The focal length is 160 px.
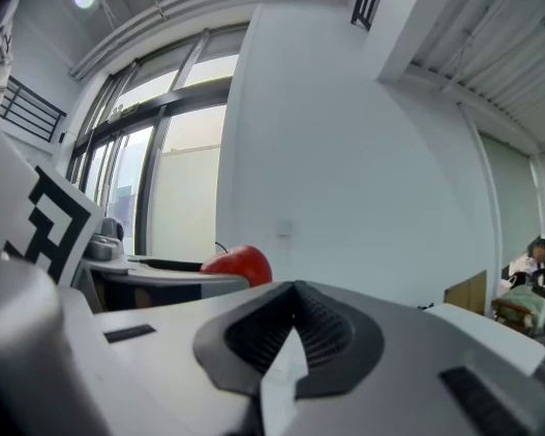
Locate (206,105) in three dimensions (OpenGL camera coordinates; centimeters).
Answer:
(-71.5, 112.0, -133.4)

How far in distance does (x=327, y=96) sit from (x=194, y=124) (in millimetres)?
1247

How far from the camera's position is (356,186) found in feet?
2.58

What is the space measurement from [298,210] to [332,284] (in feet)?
1.44

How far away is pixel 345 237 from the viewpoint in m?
0.78

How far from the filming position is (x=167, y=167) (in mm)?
1326

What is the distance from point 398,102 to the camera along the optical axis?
77.1 cm

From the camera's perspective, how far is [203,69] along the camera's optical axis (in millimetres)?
1367

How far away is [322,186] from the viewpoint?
0.81 metres

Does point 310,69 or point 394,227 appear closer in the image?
point 394,227

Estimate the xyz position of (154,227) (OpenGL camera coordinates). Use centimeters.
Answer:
(-107.9, -10.7, -129.5)

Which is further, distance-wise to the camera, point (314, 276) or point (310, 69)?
point (310, 69)

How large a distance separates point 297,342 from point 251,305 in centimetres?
70.7

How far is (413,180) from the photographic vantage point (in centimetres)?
73.9

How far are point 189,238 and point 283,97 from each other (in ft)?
4.17

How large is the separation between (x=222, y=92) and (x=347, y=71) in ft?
3.77

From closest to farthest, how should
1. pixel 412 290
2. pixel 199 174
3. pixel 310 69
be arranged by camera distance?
pixel 412 290 → pixel 310 69 → pixel 199 174

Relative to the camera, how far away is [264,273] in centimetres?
15.5

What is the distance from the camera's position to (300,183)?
824mm

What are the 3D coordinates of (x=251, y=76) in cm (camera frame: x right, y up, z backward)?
(-19.2, 104.7, -91.4)

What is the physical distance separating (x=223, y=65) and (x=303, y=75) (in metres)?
1.17

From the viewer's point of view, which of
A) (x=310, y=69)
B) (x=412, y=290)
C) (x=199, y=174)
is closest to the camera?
(x=412, y=290)

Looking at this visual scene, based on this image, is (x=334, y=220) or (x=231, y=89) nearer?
(x=334, y=220)
